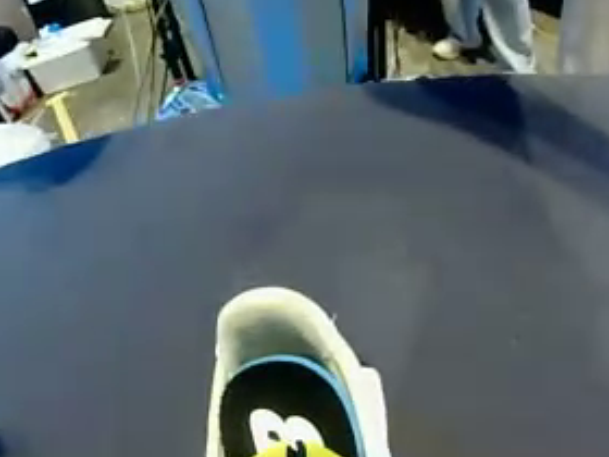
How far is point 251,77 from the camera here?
77.6 cm

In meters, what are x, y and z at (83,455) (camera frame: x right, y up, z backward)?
(-0.148, -0.149, -0.254)

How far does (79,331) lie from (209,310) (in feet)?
0.353

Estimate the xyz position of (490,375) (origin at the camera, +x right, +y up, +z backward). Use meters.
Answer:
(0.118, -0.091, -0.263)

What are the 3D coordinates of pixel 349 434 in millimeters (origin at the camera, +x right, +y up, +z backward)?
(17, -76, -158)

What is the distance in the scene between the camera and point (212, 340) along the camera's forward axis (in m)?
0.301

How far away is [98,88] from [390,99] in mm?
2053

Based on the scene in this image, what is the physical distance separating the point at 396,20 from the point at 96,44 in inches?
58.49

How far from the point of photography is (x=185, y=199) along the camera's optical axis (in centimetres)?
38.6

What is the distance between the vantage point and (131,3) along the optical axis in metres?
2.648

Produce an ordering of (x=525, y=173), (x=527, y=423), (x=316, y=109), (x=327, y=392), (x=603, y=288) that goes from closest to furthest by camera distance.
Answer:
(x=327, y=392) → (x=527, y=423) → (x=603, y=288) → (x=525, y=173) → (x=316, y=109)

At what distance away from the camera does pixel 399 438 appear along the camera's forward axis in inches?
9.71

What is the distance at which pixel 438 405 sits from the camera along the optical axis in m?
0.256

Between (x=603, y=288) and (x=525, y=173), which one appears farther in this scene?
(x=525, y=173)

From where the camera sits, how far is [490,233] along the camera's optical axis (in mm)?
330

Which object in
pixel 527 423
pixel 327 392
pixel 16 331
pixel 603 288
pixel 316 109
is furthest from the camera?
pixel 316 109

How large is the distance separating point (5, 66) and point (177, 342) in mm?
2368

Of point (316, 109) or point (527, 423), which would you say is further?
point (316, 109)

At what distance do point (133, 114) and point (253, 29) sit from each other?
4.480ft

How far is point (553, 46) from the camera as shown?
1882mm

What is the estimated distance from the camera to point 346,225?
13.74 inches

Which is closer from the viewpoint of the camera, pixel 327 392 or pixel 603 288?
pixel 327 392

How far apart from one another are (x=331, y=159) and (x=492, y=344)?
0.205 metres
